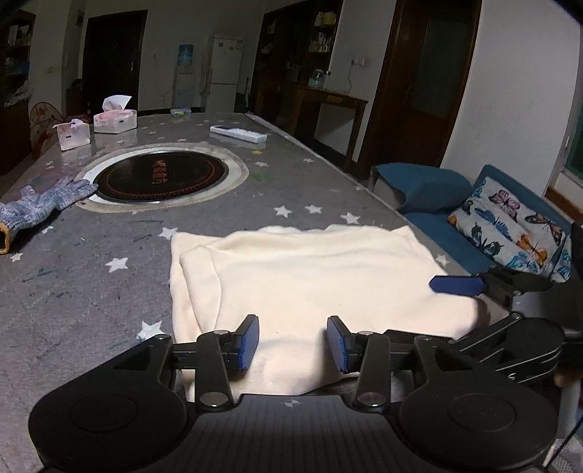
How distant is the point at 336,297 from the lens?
7.99 inches

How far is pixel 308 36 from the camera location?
2737 mm

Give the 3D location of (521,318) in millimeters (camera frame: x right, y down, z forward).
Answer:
(155, 43, 131)

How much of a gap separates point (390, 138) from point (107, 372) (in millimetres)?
2660

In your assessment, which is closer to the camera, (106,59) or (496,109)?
(496,109)

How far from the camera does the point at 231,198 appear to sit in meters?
0.35

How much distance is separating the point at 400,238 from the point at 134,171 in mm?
431

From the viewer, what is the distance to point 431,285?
0.766 feet

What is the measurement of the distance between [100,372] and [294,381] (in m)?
0.11

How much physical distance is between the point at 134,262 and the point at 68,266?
75 millimetres

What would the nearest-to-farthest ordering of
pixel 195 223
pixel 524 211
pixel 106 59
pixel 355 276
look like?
pixel 355 276, pixel 195 223, pixel 524 211, pixel 106 59

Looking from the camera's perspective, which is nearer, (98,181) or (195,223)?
(195,223)

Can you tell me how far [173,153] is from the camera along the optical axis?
478 millimetres

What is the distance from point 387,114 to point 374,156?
42.9 centimetres

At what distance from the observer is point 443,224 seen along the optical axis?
3.884 feet

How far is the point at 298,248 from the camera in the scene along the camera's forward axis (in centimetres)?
24.9

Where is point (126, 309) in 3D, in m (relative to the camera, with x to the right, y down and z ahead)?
(-0.131, 0.042, 0.181)

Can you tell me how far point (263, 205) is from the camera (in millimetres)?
349

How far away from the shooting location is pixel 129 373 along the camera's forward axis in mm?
63

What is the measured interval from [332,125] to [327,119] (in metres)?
0.12

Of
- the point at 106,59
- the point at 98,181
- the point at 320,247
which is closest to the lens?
the point at 320,247

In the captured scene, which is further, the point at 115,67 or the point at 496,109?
the point at 115,67

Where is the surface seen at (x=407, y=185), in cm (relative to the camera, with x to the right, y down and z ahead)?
(50.7, -31.7, 110.3)
